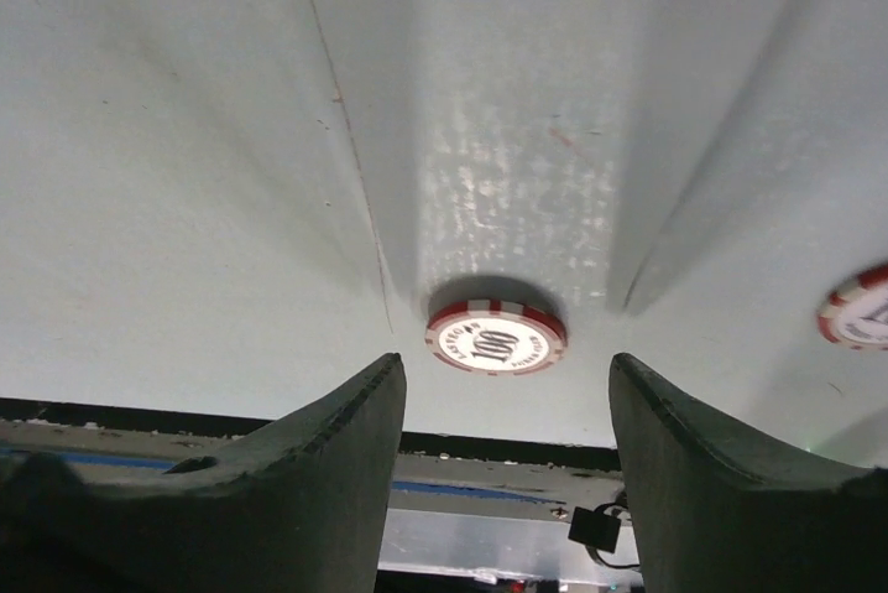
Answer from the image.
How far are the tips of the gripper jaws from the red-and-white chip @ (494, 337)? Answer in a sentence. -> Right now, the red-and-white chip @ (494, 337) is 0.9 cm from the gripper tips.
